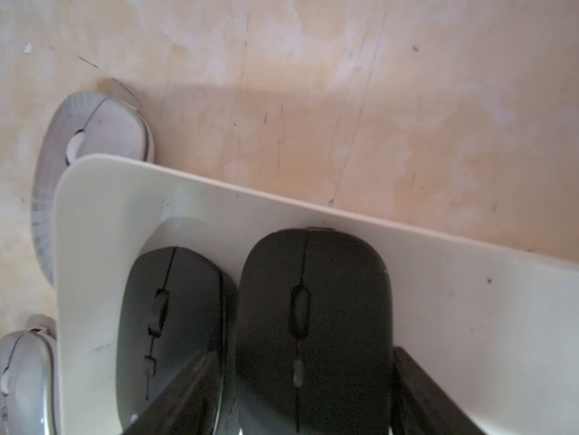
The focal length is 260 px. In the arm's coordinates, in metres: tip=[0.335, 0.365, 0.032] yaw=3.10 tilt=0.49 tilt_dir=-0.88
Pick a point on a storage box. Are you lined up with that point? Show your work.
Storage box: pixel (482, 316)
Going straight down, the gripper lands at: (309, 345)
Offset right in the image ≈ 0.062 m
Offset up in the image ≈ 0.023 m
Image right, in the arm's axes = (cos(yaw), sin(yaw)) = (cos(3.10), sin(3.10)) = (-0.999, 0.042)
Image up, in the arm's axes = (-sin(yaw), cos(yaw)) = (-0.042, -0.999)
Move = offset right * image right + offset up * image up = 0.062 * (-0.999, 0.042) + 0.023 * (-0.042, -0.999) = (-0.063, -0.020) m
Target = tip + move = (0.335, 0.365) + (-0.063, -0.020) = (0.272, 0.345) m
Length of the move = sqrt((-0.063)^2 + (-0.020)^2) = 0.066 m
Lined up (within 0.02 m)? 0.066 >= 0.02, so no
